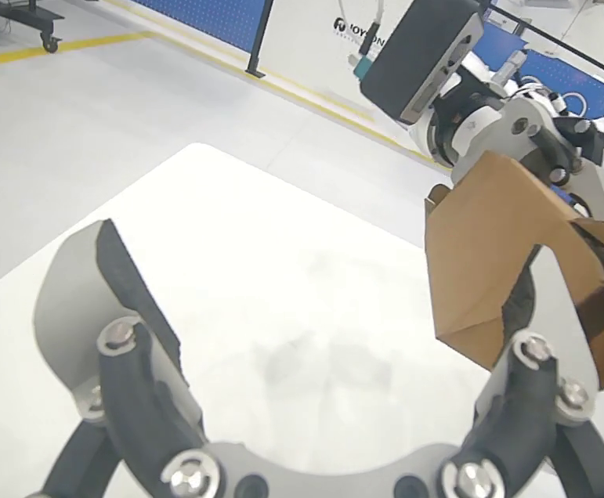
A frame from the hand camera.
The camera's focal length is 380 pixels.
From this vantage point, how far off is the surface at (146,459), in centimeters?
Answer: 6.5 centimeters
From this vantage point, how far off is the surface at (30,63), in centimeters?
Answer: 193.1 centimeters
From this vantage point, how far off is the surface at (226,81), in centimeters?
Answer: 269.3 centimeters
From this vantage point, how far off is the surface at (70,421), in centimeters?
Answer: 31.3 centimeters
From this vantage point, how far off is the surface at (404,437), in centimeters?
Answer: 40.9 centimeters
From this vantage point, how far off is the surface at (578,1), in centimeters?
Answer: 459.1 centimeters
